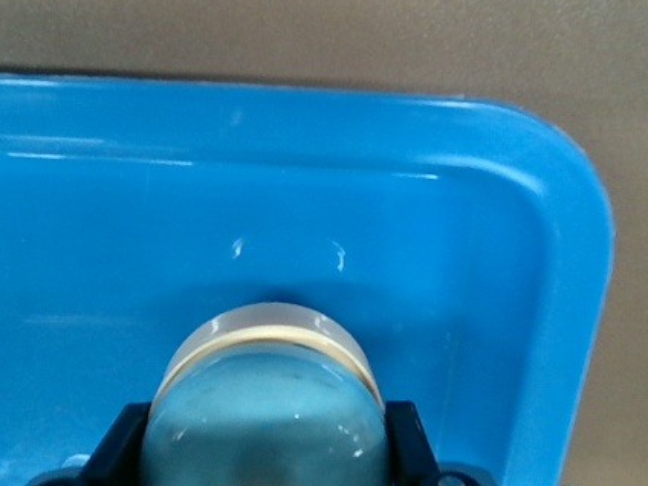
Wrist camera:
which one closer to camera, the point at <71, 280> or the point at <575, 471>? The point at <71, 280>, by the look of it.
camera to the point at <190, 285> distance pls 168 mm.
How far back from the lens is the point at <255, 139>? It's roughly 125 mm from the lens.
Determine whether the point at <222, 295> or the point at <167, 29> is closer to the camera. The closer one is the point at <167, 29>.
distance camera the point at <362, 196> About 157 mm from the camera.
